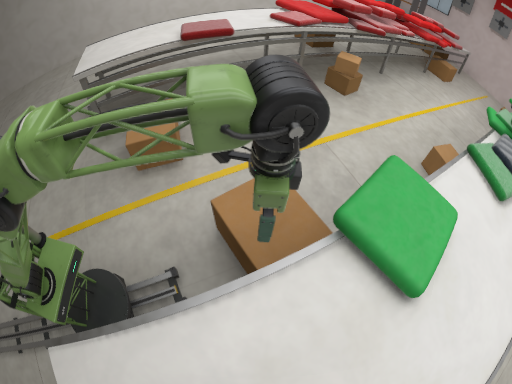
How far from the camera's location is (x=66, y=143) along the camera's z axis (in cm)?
21.9

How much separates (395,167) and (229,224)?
92.7cm

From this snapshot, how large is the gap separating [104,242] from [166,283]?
2.128ft

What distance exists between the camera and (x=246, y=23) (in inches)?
87.25

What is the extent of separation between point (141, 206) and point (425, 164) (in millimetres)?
2913

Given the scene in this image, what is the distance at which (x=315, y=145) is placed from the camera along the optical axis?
227.8 centimetres

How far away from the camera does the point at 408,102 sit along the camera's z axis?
9.941 feet

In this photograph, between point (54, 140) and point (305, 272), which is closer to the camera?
point (54, 140)

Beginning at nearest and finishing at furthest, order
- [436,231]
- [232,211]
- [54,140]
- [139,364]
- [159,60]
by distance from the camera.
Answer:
[54,140]
[139,364]
[436,231]
[232,211]
[159,60]

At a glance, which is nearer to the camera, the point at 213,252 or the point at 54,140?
the point at 54,140

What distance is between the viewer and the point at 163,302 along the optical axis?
139.9 cm

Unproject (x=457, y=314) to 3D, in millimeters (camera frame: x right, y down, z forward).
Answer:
(824, 501, 626)

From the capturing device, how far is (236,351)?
0.596 m

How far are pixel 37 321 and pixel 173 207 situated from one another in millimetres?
1613

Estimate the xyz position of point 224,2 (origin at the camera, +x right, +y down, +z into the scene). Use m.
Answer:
(-0.798, -4.800, 4.625)

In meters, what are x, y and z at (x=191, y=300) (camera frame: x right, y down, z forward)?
(-0.202, 0.340, 0.672)

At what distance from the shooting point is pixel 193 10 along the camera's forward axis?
4492 mm

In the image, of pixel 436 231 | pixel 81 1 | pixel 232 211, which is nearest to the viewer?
pixel 436 231

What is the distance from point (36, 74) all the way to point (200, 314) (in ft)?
22.284

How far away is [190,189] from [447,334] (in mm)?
1947

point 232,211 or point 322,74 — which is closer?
point 232,211

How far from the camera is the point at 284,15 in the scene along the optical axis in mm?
2287

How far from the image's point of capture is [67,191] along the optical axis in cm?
184.5
